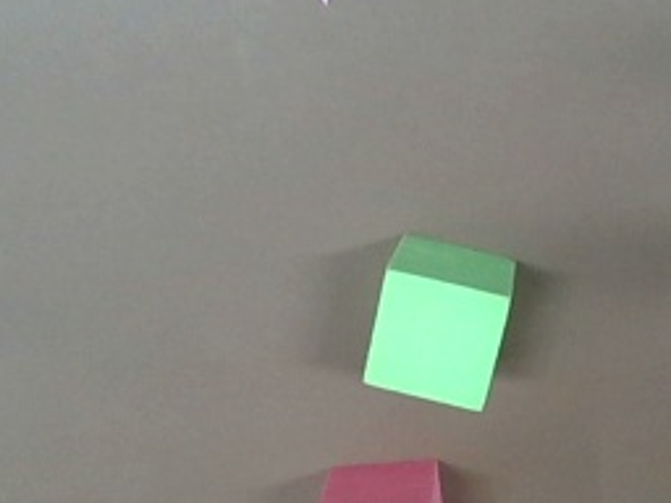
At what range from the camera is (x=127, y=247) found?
1.793 feet

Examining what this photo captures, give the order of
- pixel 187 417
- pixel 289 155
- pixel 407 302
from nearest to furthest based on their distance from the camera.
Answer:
pixel 407 302 < pixel 289 155 < pixel 187 417

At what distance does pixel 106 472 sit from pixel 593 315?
0.945 feet

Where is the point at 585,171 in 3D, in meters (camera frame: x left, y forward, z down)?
(-0.126, 0.504, -0.040)

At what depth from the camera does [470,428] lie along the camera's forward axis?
55.3cm

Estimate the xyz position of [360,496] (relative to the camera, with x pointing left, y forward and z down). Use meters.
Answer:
(-0.014, 0.542, 0.132)

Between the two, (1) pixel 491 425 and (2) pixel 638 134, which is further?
(1) pixel 491 425

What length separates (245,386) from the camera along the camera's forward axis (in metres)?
0.562

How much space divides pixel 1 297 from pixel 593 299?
0.316 meters

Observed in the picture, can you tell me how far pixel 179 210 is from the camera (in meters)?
0.537

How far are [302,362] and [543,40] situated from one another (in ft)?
0.693

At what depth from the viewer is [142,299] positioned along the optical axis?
0.554 metres

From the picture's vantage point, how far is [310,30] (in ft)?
1.647

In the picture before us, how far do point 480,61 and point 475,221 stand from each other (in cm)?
8.1

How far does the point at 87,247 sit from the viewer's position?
549mm

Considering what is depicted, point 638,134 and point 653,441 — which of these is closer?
point 638,134

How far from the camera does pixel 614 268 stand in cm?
51.6

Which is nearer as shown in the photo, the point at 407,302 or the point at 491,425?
the point at 407,302

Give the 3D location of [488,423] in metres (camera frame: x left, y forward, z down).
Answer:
(-0.085, 0.550, 0.094)

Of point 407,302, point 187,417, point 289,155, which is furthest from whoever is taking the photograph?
point 187,417

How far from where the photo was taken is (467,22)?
1.610 feet

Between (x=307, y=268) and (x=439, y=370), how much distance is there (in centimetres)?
9.7

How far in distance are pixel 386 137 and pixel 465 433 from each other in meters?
0.169
